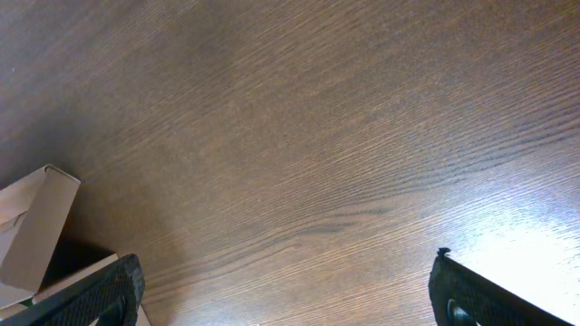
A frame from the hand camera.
I need the distance between the fingertips and the container located at (33, 225).
A: 11.0 cm
B: 18.9 cm
C: 32.5 cm
D: 55.8 cm
C

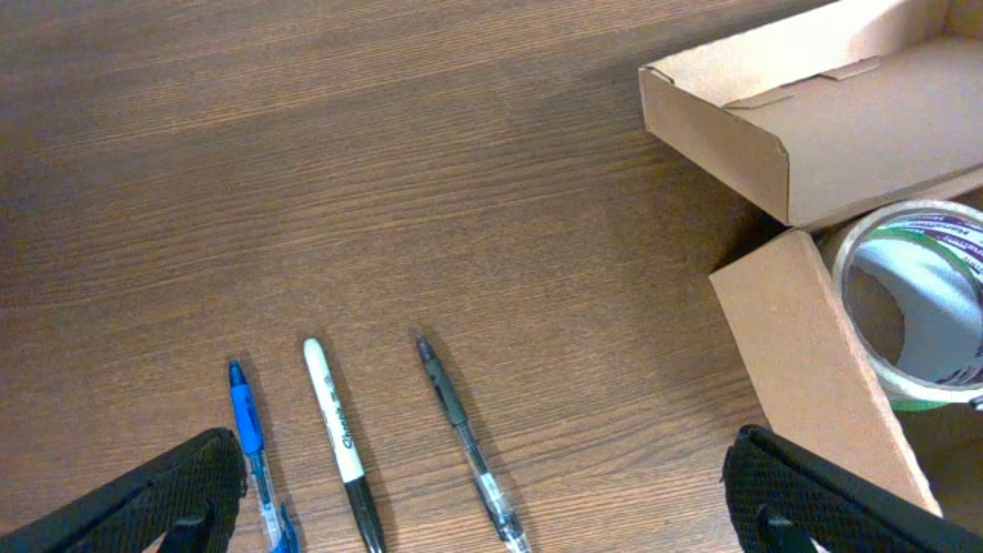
I need the distance between the fingertips and the white-and-black marker located at (334, 430).
A: 36.4 cm
B: 22.0 cm
B

